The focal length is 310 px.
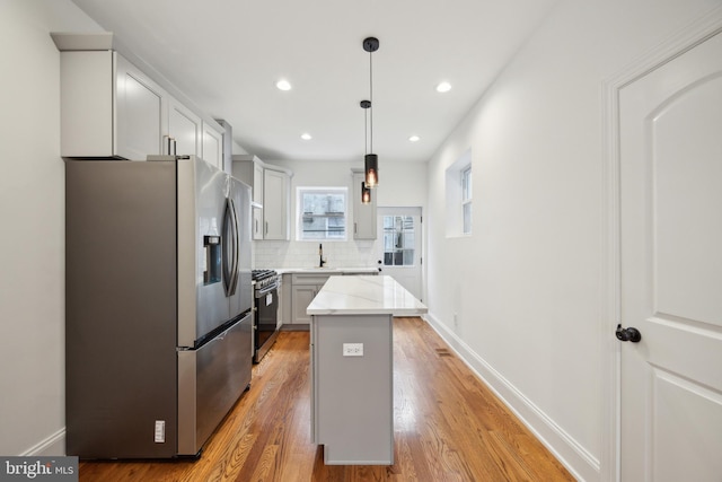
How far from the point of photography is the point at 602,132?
1.56m

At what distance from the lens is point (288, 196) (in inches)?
204

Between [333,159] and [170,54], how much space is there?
3.16 m

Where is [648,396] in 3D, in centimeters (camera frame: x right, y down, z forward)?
(123, 67, 134)

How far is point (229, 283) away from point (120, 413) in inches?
37.6

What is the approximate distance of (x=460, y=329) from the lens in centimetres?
373

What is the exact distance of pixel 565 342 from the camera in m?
1.86

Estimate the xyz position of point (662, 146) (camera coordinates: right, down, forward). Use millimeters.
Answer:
(1227, -385, 1275)

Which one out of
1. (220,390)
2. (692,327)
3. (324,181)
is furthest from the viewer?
(324,181)

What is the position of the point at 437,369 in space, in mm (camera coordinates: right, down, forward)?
(796, 1345, 3281)

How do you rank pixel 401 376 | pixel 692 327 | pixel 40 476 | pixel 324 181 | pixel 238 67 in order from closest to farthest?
pixel 692 327
pixel 40 476
pixel 238 67
pixel 401 376
pixel 324 181

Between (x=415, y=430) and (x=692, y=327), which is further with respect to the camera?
(x=415, y=430)

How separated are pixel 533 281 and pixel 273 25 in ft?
8.20

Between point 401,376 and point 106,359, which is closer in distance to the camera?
point 106,359

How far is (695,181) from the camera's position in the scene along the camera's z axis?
3.81 feet

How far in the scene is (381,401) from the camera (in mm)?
1828

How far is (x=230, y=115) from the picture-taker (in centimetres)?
360

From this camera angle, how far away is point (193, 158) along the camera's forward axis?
188 centimetres

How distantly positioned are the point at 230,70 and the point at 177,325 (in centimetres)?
211

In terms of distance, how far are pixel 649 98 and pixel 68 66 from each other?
3001mm

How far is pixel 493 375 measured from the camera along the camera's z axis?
2.78 m

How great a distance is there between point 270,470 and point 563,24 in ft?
10.3

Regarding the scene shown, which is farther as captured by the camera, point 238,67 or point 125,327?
point 238,67
